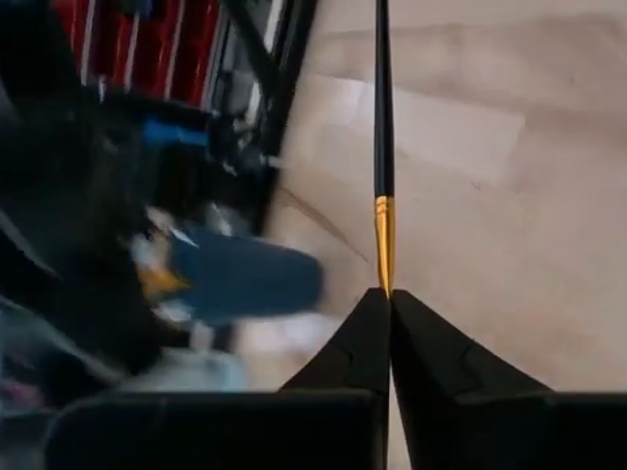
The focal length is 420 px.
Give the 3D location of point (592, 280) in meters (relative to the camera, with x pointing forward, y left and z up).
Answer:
(0.180, -0.127, -0.020)

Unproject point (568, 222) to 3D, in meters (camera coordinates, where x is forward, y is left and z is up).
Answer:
(0.194, -0.124, 0.006)

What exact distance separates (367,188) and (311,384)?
1.000ft

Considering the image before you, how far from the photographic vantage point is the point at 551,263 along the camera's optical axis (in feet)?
0.655

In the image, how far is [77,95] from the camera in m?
0.187

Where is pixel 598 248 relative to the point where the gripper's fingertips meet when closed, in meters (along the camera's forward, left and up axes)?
(0.072, -0.109, 0.014)

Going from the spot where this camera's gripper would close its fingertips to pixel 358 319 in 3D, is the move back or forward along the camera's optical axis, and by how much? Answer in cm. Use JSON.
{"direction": "back", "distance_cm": 2.2}

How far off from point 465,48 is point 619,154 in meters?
0.134

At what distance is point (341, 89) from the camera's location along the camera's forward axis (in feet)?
1.388

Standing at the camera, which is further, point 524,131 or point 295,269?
point 295,269

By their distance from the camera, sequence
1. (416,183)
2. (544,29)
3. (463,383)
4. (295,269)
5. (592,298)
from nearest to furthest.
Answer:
(463,383), (592,298), (544,29), (416,183), (295,269)

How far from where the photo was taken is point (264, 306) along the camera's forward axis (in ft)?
1.239

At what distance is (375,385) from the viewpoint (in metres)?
0.060

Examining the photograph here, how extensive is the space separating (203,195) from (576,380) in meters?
0.455

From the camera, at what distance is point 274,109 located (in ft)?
1.732

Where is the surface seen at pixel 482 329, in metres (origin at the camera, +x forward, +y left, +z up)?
(0.232, -0.096, -0.054)

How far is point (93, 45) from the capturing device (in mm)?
3716

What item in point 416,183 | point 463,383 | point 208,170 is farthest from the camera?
point 208,170

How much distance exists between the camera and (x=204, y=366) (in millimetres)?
564

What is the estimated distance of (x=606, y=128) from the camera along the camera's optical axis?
0.183m

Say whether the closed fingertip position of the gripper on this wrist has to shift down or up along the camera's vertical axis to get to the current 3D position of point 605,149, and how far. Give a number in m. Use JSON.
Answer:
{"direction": "up", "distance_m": 0.060}

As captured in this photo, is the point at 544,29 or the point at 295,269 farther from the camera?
the point at 295,269

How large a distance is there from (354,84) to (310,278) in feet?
0.619

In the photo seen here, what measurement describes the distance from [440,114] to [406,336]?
0.242 m

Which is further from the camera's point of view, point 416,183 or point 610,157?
point 416,183

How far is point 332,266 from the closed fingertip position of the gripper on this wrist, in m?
0.286

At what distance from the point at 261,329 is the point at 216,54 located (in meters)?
3.905
